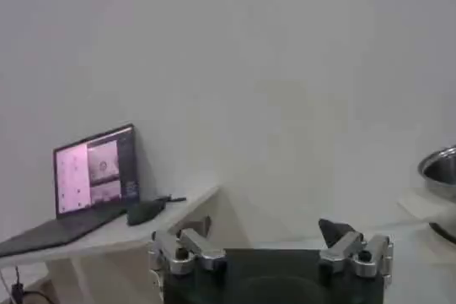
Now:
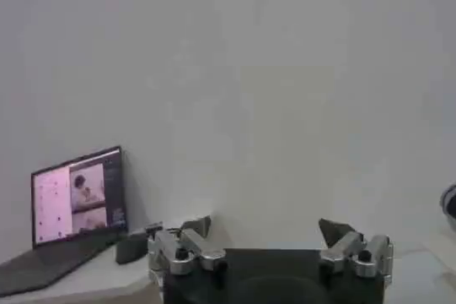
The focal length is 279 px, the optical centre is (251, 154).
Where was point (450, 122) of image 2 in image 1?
[446, 97]
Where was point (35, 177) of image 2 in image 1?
[57, 154]
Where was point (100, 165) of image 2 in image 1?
[114, 142]
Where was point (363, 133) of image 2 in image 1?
[361, 108]
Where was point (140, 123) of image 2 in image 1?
[150, 102]
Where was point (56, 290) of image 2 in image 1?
[76, 245]
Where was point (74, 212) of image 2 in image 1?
[92, 185]
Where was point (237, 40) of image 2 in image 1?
[240, 20]
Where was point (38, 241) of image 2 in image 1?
[61, 210]
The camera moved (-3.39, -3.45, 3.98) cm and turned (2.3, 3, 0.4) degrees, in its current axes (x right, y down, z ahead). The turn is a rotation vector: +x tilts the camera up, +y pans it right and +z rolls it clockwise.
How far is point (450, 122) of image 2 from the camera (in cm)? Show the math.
In image 1: (446, 97)
Lens distortion: small
Without the rotation = (446, 97) rotated by (-2.3, -3, -0.4) degrees = (423, 109)
Disparity in x = 423 − 450 = -27 px
Pixels from centre = 423 − 251 = 172 px
Depth = (focal length × move right − pixels from centre × move ahead) ÷ disparity = (279 × (-3.39) − 172 × 3.98) ÷ (-27) = (-945.81 − 684.56) ÷ (-27) = -1630.37 ÷ (-27) = 60.4 cm
